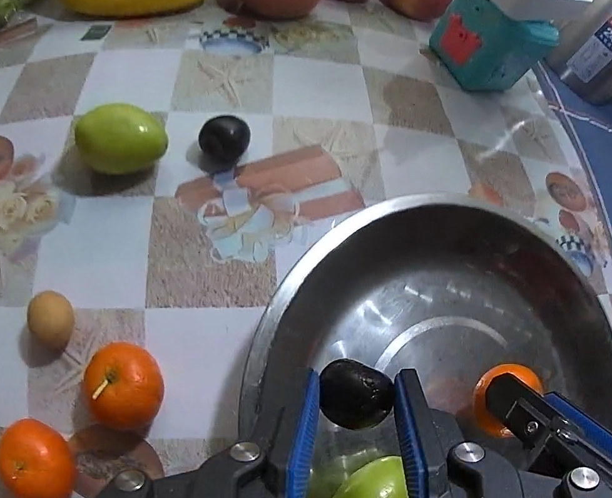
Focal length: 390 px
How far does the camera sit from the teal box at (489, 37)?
24.7 centimeters.
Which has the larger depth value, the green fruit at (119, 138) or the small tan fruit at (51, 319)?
The green fruit.
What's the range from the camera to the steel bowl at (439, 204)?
19.6 centimeters.
